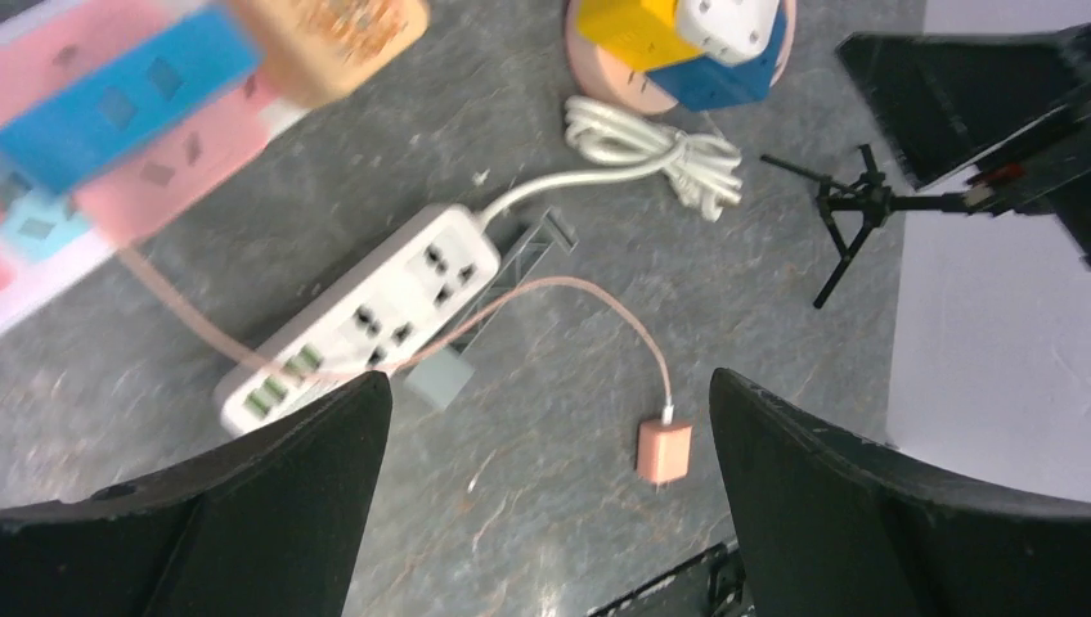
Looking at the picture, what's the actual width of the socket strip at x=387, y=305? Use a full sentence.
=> Side to side, the width of the socket strip at x=387, y=305 is about 1.9 in.
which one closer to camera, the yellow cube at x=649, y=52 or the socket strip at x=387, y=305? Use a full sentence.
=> Comparing the yellow cube at x=649, y=52 and the socket strip at x=387, y=305, the smaller distance from the camera belongs to the socket strip.
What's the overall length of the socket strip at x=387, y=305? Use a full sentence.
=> The longest side of the socket strip at x=387, y=305 is approximately 6.2 in.
